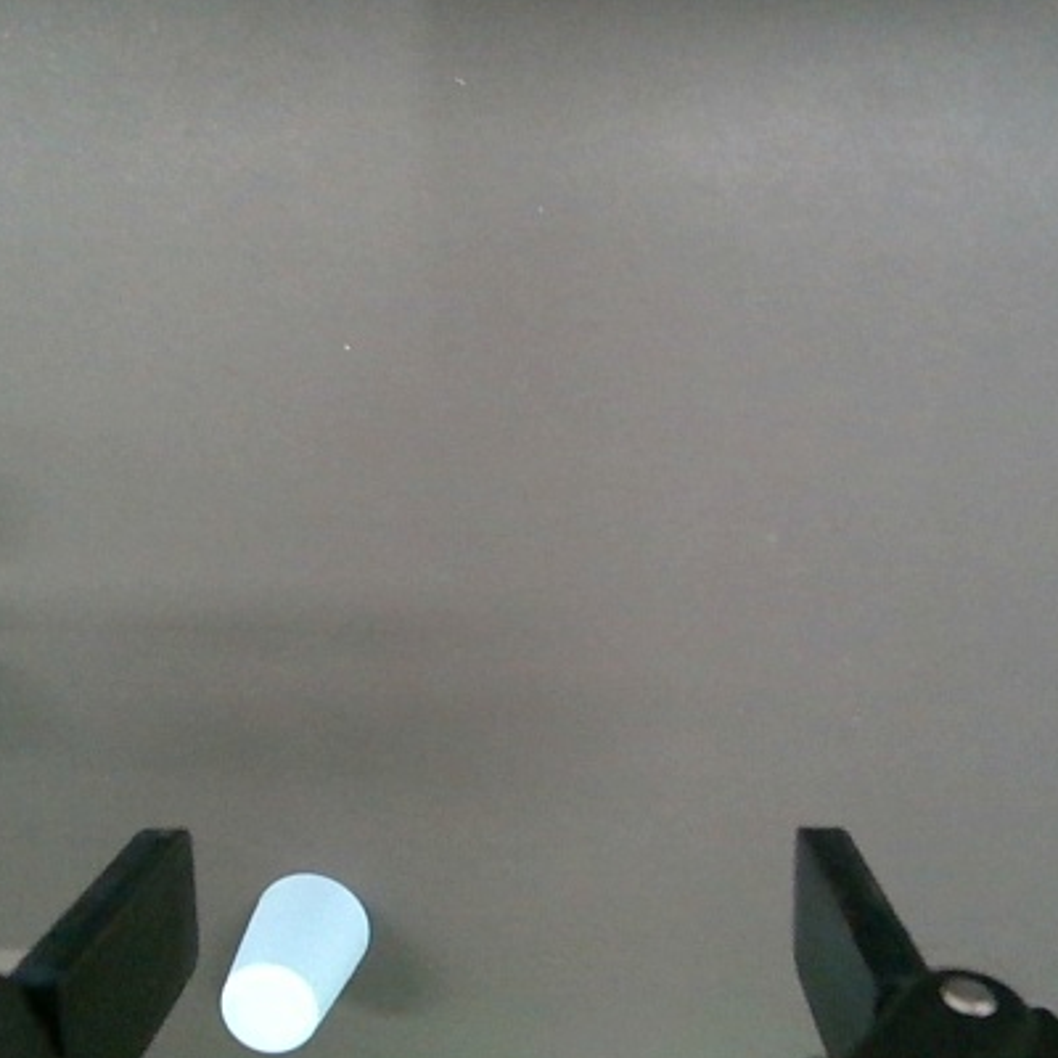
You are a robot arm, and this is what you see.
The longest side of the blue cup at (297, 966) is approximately 105 millimetres.
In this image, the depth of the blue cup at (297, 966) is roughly 578 millimetres.
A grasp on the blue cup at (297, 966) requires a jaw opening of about 65 millimetres.
